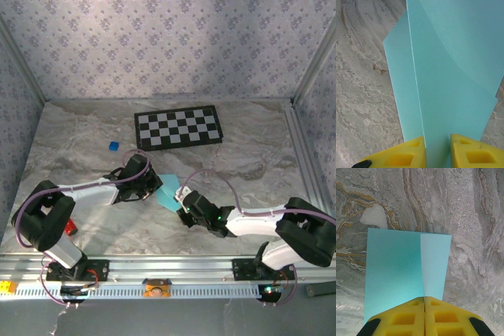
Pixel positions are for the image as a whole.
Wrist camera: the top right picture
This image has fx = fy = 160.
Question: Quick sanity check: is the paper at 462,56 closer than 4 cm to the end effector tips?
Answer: nope

